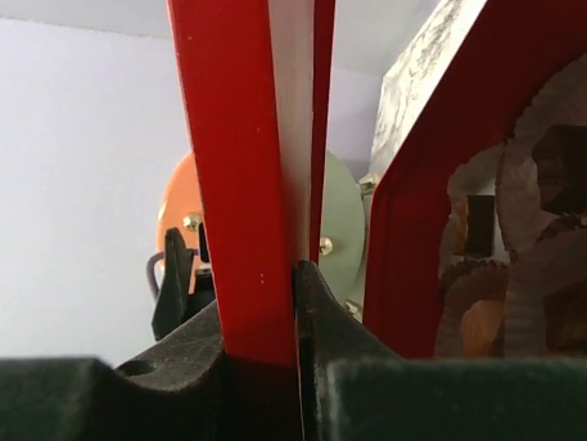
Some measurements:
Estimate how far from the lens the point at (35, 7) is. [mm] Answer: 704
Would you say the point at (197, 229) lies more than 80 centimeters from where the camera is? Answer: No
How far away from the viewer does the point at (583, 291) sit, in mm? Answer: 170
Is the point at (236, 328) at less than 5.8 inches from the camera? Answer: Yes
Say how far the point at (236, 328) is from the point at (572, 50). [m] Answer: 0.18
